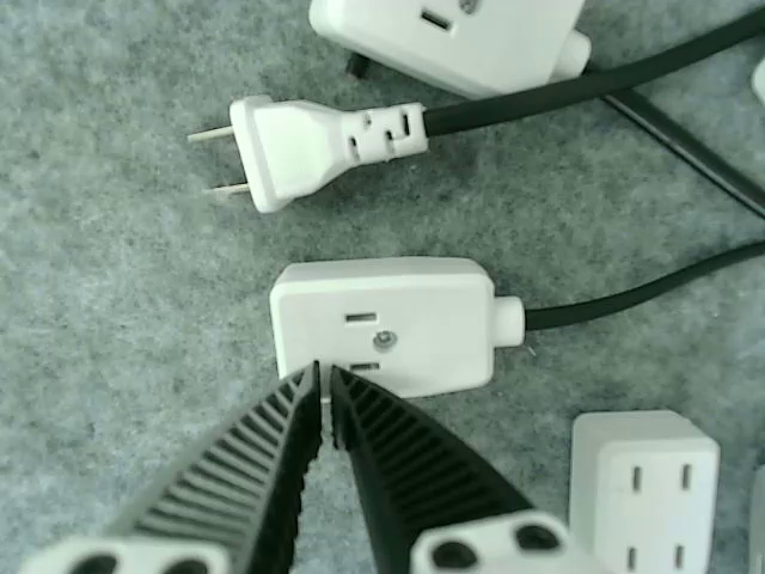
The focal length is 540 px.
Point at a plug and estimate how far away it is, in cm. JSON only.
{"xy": [415, 323], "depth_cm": 11.9}
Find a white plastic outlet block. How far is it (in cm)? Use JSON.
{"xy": [643, 466], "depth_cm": 13.0}
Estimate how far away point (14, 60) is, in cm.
12.1
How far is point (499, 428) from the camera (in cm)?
14.8
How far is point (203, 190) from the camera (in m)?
0.13
